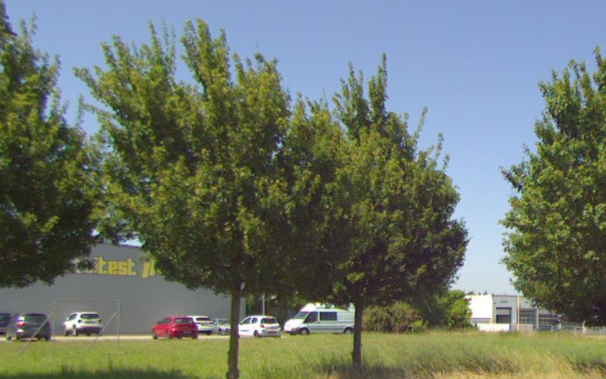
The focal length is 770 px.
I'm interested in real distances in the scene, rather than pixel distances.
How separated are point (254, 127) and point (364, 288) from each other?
8554 mm

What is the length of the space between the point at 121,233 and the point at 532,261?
35.0 ft

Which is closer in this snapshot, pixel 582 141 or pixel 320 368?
pixel 582 141

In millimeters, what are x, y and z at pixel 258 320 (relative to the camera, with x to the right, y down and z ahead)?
(-2734, 7987, 49528)

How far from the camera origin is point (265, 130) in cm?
1433

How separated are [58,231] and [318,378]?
23.3ft

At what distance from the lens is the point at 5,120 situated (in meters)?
16.5

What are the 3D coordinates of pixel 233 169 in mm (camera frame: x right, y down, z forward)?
(-1114, -285, 13471)

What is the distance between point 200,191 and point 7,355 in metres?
14.0

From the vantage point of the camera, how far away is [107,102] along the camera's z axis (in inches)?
598

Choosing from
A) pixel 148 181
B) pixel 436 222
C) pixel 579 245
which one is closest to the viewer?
pixel 148 181

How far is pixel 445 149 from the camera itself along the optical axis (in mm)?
20424

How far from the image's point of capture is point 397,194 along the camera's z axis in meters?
19.8

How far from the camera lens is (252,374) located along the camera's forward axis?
2057cm

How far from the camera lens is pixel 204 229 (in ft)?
43.8

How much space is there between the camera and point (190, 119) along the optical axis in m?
13.7

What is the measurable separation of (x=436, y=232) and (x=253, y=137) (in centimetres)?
727

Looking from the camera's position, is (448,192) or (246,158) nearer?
(246,158)

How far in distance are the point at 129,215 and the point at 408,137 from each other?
1069cm

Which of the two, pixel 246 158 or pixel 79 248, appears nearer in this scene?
pixel 246 158

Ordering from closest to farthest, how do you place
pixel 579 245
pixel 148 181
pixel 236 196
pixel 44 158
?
pixel 236 196 → pixel 148 181 → pixel 579 245 → pixel 44 158

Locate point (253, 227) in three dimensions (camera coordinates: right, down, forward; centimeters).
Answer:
(-80, 62, 1339)

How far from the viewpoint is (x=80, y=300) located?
6151 cm
